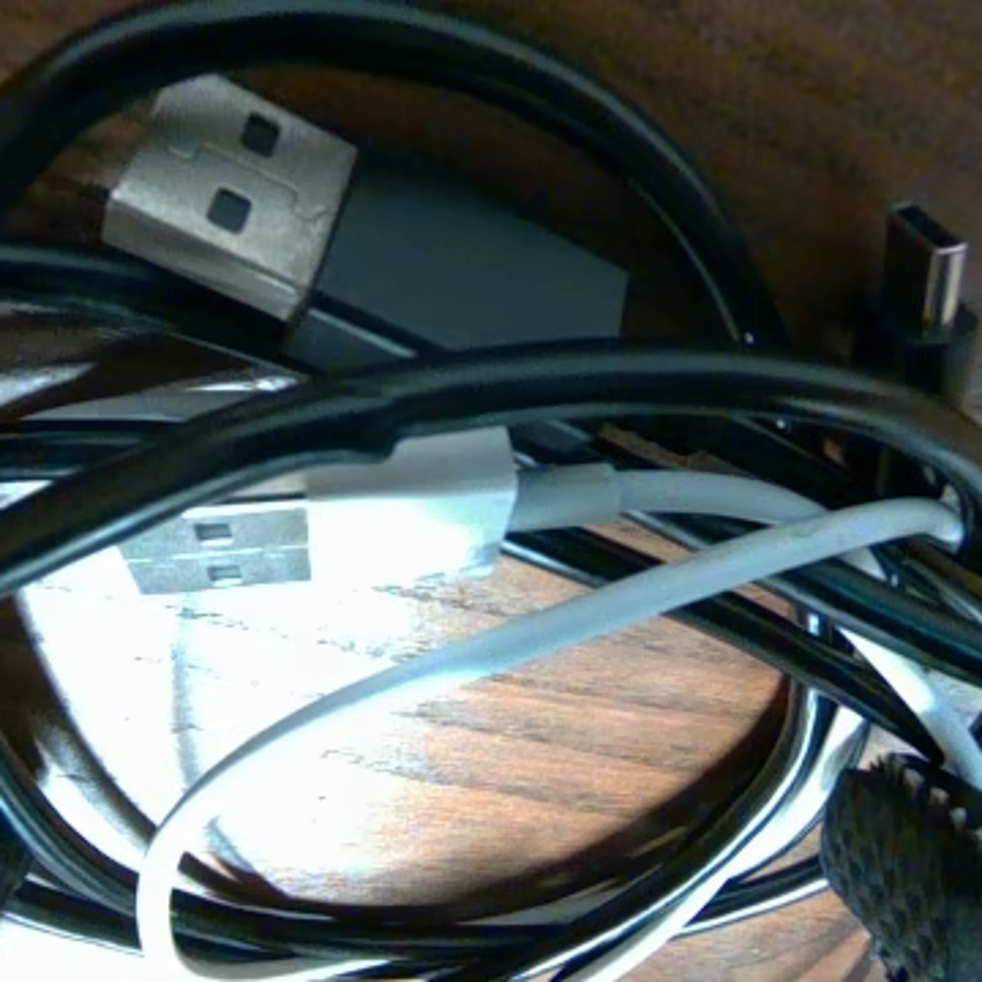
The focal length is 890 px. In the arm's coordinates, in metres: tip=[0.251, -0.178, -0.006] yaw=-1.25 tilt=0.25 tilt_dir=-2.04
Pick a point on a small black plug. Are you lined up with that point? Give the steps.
Small black plug: pixel (931, 274)
Spot straight below the gripper: (404, 707)
Error right in the image ≈ 0.045 m
Error up in the image ≈ 0.054 m
Image right, in the arm's axes = (cos(yaw), sin(yaw)) = (cos(-1.25), sin(-1.25)) = (0.315, -0.949)
Image up, in the arm's axes = (-sin(yaw), cos(yaw)) = (0.949, 0.315)
Move = error right × image right + error up × image up = 0.045 × (0.315, -0.949) + 0.054 × (0.949, 0.315) = (0.065, -0.026) m
New position = tip + move = (0.251, -0.178) + (0.065, -0.026) = (0.316, -0.204) m
Distance to move = √(0.065² + (-0.026)²) = 0.070 m
Lined up (within 0.02 m)? 0.070 ≥ 0.02, so no
